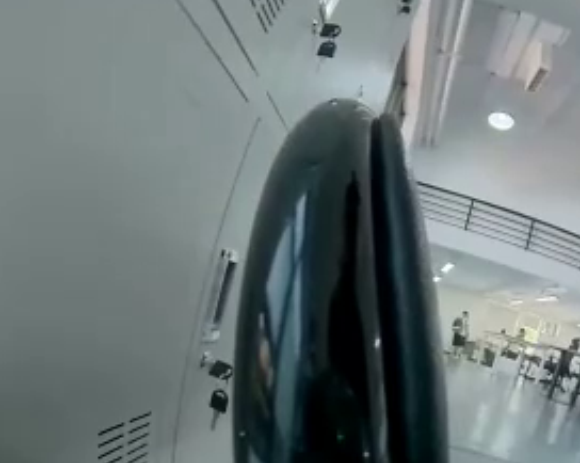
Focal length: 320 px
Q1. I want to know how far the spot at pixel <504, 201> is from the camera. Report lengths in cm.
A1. 624.8

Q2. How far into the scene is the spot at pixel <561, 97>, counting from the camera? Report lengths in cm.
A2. 490.5

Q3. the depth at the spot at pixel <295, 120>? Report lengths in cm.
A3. 45.9

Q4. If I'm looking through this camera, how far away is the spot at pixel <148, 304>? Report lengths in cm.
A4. 26.4

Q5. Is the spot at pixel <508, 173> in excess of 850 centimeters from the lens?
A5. No

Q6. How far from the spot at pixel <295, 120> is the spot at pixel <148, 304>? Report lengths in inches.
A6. 12.1

